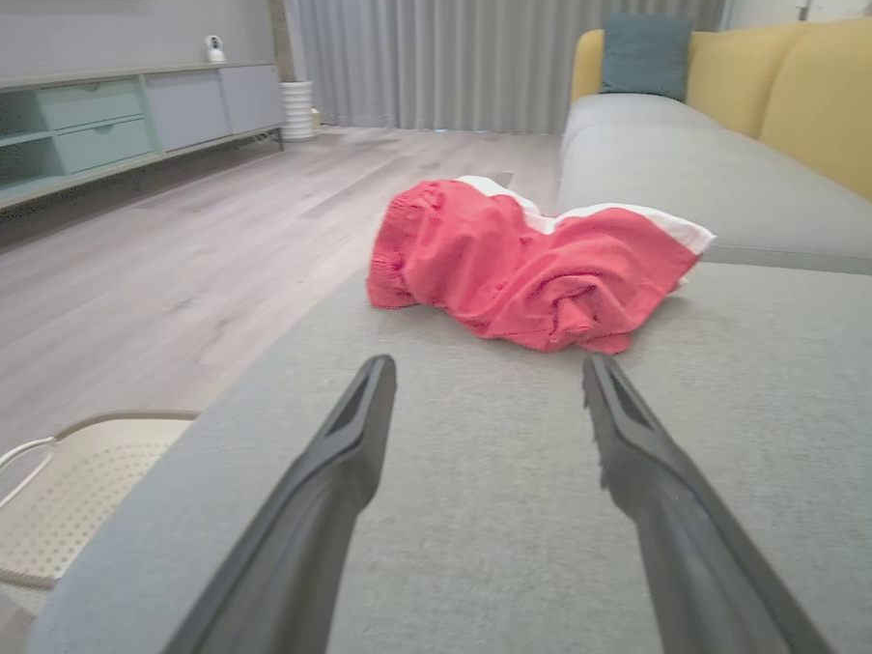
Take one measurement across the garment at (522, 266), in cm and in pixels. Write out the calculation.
Real span ≈ 23.6 cm
Edge pixels: (375, 239), (667, 293)
Span in pixels = sqrt((667 - 375)^2 + (293 - 239)^2) = 297 px
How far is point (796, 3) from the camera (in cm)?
199.7
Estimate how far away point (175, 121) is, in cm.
211.2
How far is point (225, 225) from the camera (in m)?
1.744
